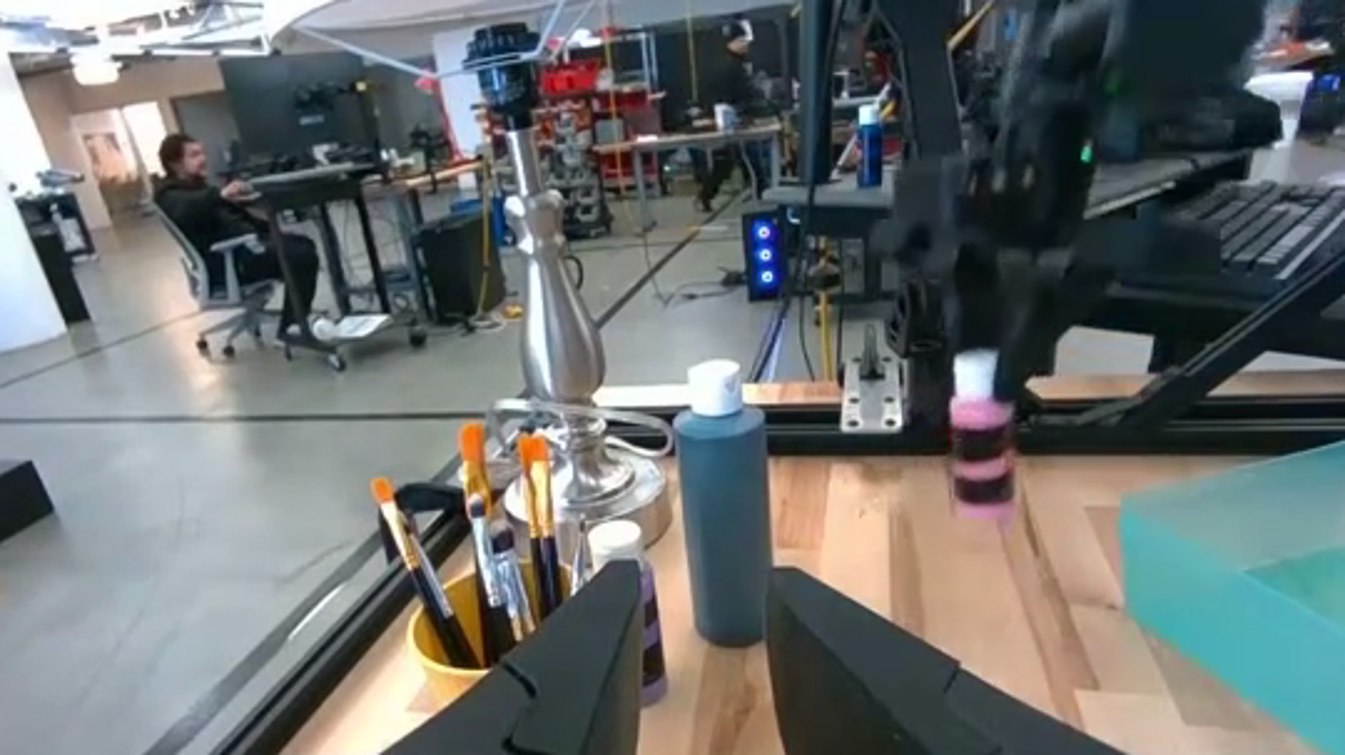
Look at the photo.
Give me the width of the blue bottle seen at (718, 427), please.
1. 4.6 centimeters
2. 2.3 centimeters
1
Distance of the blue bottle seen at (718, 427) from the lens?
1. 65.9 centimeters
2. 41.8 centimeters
2
